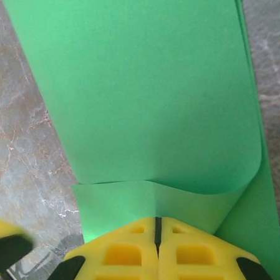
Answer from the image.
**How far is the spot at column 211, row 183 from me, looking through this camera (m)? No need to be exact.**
That's 0.07 m.

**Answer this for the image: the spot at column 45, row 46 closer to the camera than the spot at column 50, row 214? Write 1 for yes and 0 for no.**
1

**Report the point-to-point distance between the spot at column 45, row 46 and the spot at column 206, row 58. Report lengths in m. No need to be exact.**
About 0.08 m, straight-line.

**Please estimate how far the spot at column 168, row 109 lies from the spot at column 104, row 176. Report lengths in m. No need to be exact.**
I get 0.05 m.

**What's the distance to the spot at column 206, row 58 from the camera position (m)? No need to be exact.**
About 0.06 m from the camera.

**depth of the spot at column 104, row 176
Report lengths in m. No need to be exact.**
It's 0.11 m away.

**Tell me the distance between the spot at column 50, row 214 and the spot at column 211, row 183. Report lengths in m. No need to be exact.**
It comes to 0.15 m.

